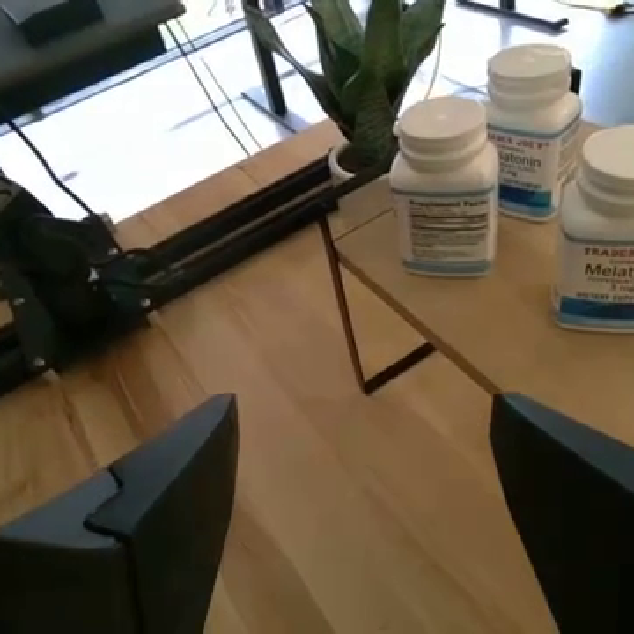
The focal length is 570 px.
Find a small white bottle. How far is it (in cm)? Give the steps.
Pixel: (532, 103)
Edge pixels: (534, 44), (534, 221)
Span in pixels = 221 - 44 = 177 px
True span ≈ 8.9 cm
Distance from the camera = focal length × true span / span in pixels = 570 × 8.9 / 177 = 28.7 cm
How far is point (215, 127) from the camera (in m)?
2.759
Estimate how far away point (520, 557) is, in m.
0.338
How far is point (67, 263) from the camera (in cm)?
50.1
